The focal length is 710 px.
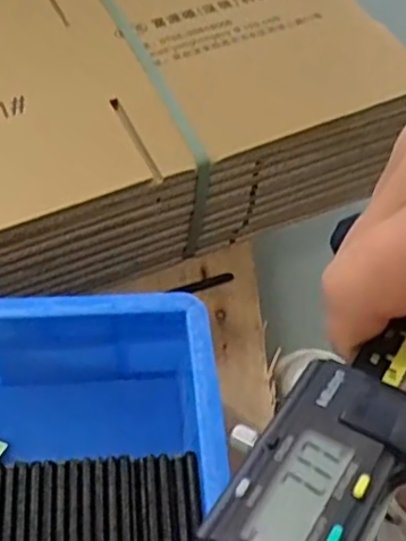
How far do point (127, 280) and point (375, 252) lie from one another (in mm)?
468

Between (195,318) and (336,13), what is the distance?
33.1cm

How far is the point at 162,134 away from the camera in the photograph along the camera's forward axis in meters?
0.560

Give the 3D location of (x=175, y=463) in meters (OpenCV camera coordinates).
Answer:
(-0.018, 0.123, 0.448)

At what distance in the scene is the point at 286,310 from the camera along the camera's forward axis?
2.800 ft

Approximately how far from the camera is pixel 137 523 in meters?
0.429

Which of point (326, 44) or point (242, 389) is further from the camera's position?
point (326, 44)

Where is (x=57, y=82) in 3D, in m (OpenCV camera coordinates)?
(-0.124, -0.160, 0.604)

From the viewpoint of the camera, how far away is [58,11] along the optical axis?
631mm

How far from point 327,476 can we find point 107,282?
48.2 centimetres

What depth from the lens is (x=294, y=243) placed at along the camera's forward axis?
821mm

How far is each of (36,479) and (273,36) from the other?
430 millimetres

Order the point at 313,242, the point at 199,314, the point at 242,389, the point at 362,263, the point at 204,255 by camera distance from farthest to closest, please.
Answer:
the point at 313,242 > the point at 204,255 > the point at 242,389 > the point at 199,314 > the point at 362,263

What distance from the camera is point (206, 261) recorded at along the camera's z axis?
0.654 m

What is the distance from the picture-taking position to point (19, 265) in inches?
21.33

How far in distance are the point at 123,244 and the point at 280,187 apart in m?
0.148

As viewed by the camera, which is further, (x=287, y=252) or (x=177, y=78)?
(x=287, y=252)

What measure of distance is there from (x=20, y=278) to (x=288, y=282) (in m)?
0.377

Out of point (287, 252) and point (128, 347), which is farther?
point (287, 252)

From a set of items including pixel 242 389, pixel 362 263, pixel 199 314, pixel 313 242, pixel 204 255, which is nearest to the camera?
pixel 362 263

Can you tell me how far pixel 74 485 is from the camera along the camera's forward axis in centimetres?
43.5

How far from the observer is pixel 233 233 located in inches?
25.52

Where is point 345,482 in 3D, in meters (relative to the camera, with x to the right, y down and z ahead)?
(0.030, 0.044, 0.149)
